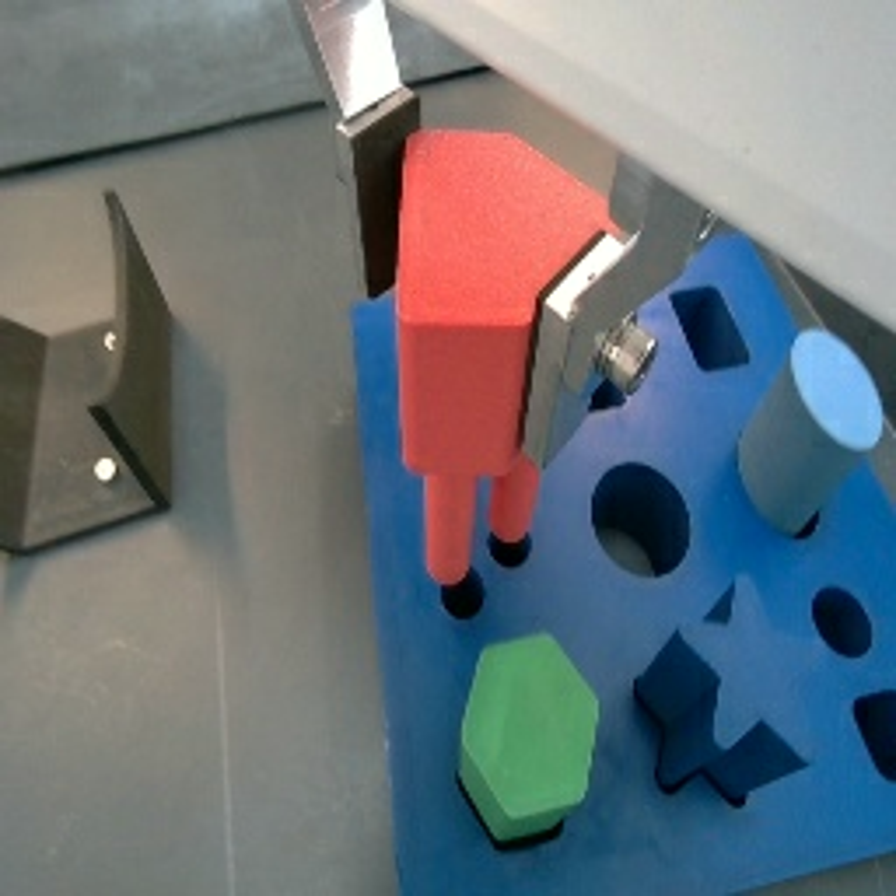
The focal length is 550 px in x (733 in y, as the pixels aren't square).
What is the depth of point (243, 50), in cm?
44.2
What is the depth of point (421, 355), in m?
0.116
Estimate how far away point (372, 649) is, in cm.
26.9
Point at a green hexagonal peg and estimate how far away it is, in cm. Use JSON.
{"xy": [530, 719], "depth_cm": 15.7}
